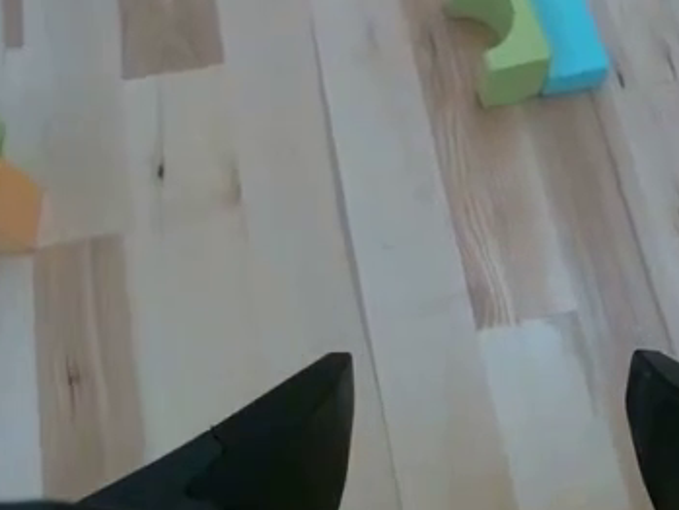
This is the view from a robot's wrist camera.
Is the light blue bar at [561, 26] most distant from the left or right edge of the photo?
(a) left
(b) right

(a)

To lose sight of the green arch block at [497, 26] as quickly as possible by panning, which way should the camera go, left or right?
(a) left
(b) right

(a)

